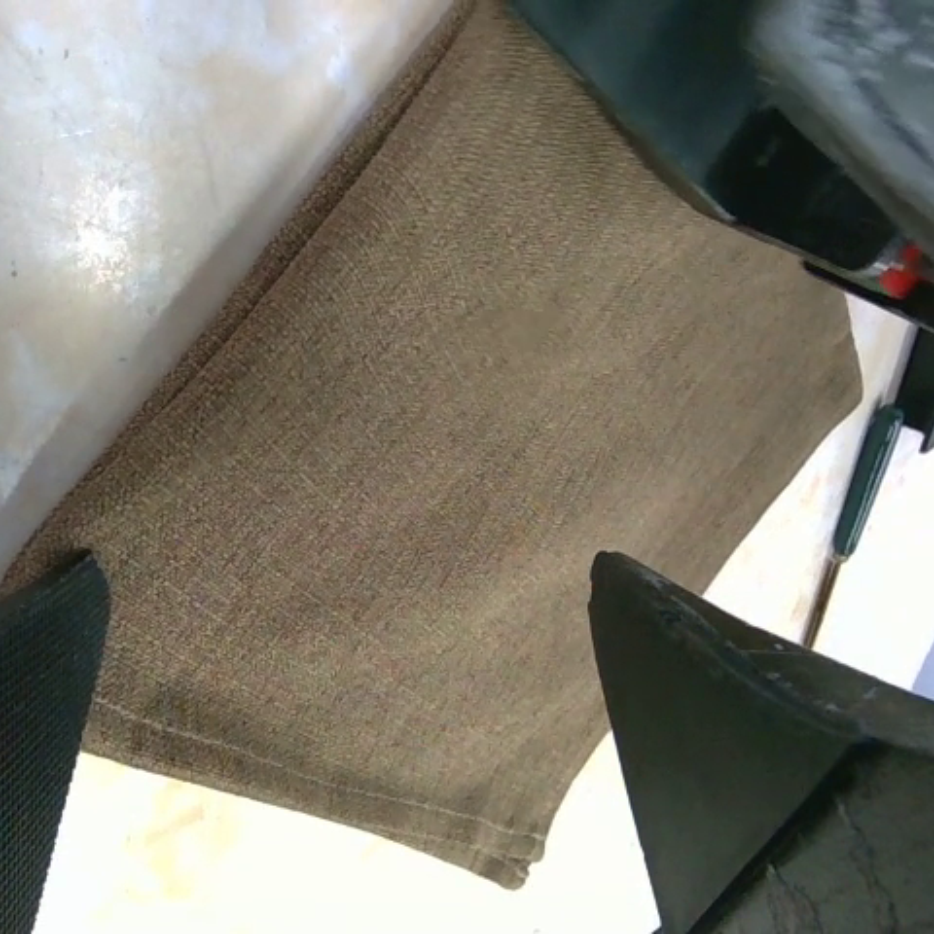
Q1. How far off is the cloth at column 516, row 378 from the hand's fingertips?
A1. roughly 3.3 in

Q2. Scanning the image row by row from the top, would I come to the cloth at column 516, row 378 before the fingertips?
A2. yes

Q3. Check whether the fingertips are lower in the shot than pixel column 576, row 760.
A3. no

